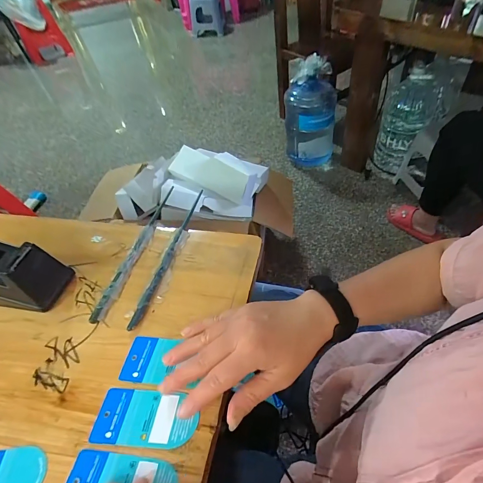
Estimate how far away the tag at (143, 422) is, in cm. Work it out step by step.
Edge pixels: (97, 415), (198, 423)
Actual size ≈ 9.3 cm
Size in the image = √((198 - 97)² + (423 - 415)²) = 101 px
Focal length ≈ 310 px
Depth = focal length × actual size / size in the image = 310 × 9.3 / 101 = 28.5 cm
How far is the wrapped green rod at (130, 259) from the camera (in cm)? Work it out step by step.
Edge pixels: (173, 188), (92, 324)
Actual size ≈ 20.9 cm
Size in the image = √((173 - 92)² + (324 - 188)²) = 158 px
Depth = focal length × actual size / size in the image = 310 × 20.9 / 158 = 41.0 cm
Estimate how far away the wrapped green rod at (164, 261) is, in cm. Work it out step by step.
Edge pixels: (202, 191), (130, 331)
Actual size ≈ 20.6 cm
Size in the image = √((202 - 130)² + (331 - 191)²) = 157 px
Depth = focal length × actual size / size in the image = 310 × 20.6 / 157 = 40.7 cm
